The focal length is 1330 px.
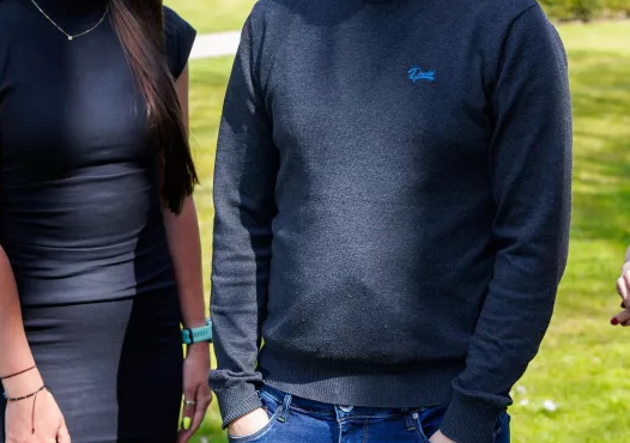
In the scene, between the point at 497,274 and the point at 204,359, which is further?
the point at 204,359

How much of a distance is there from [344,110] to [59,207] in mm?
760

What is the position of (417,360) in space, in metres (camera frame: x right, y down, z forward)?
(0.20, 0.27, 2.60)

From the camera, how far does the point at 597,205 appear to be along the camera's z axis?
33.5ft

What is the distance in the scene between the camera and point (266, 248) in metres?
2.80

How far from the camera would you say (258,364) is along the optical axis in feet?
9.15

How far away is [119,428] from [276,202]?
0.68 metres

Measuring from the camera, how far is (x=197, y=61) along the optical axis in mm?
17410

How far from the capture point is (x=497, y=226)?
8.42ft

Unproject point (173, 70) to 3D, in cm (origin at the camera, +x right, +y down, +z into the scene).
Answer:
(-35, -37, 325)

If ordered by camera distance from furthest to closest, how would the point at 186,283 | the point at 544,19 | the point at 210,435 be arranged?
the point at 210,435
the point at 186,283
the point at 544,19

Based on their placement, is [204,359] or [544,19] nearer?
[544,19]

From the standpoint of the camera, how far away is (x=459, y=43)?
2522 millimetres

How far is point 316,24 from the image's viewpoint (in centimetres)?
267

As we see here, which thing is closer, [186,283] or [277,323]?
[277,323]

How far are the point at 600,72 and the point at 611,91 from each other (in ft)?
6.09

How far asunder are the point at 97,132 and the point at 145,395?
2.05ft

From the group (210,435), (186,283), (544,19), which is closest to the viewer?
(544,19)

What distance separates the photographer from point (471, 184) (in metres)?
2.58

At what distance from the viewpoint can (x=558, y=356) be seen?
22.7 ft

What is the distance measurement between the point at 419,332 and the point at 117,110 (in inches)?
36.0

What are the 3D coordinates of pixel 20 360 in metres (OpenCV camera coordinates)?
(-0.64, 0.30, 2.95)

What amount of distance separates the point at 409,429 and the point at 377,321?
227 mm
